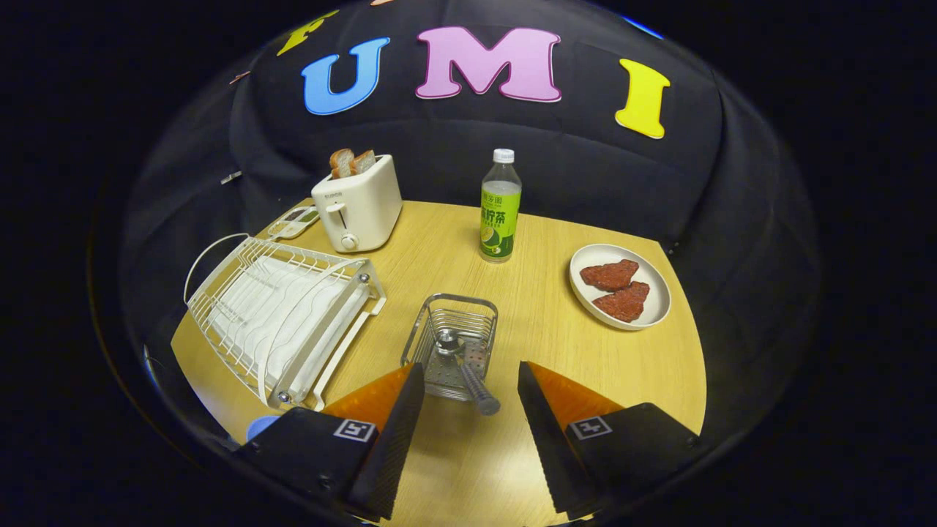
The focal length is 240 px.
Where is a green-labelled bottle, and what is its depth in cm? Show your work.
Pixel: (500, 208)
Opposite edges: (481, 204), (519, 206)
Apparent size = √((519 - 481)² + (206 - 204)²) = 38 px
True size ≈ 5.6 cm
Depth = focal length · true size / apparent size = 240 · 5.6 / 38 = 35.4 cm
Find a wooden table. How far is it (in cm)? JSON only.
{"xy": [542, 329], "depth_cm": 29.7}
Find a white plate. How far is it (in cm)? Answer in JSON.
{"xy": [654, 282], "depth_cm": 34.1}
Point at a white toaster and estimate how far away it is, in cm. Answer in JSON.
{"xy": [359, 205], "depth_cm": 35.4}
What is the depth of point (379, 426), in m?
0.072
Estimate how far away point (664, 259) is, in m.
0.421
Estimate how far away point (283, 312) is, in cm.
29.5
